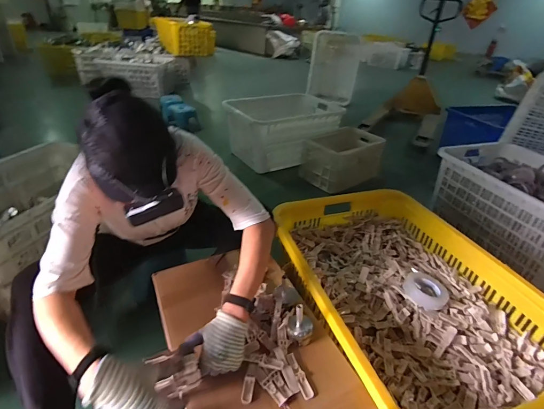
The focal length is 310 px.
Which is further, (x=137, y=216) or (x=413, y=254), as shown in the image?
(x=413, y=254)

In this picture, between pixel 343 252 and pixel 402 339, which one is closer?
pixel 402 339

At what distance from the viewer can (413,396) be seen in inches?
30.36

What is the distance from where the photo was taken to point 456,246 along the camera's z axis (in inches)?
43.82

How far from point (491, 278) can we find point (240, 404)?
871 mm

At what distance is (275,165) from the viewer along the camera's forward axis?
230.9 cm

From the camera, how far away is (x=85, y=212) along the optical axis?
2.364ft

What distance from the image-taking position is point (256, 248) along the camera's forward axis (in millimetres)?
778

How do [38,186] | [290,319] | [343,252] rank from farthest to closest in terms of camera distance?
[38,186] > [343,252] > [290,319]

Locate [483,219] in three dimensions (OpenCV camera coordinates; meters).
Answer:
(1.214, 0.087, 1.805)

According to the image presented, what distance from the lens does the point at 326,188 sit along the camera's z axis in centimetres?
216.3

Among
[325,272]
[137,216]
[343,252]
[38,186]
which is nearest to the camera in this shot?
[137,216]

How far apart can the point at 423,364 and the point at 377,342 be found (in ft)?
0.412

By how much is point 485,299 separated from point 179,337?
96.0 cm

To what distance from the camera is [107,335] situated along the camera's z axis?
120.7cm

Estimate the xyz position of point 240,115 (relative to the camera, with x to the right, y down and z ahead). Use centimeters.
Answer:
(-22.8, -64.6, 229.5)

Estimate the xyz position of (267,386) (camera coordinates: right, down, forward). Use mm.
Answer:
(-9, 388, 671)

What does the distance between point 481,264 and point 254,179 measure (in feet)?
5.567

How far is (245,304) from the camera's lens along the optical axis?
723 mm

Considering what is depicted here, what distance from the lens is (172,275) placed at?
90.7 cm

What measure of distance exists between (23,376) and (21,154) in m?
0.999

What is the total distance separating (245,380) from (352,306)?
398mm
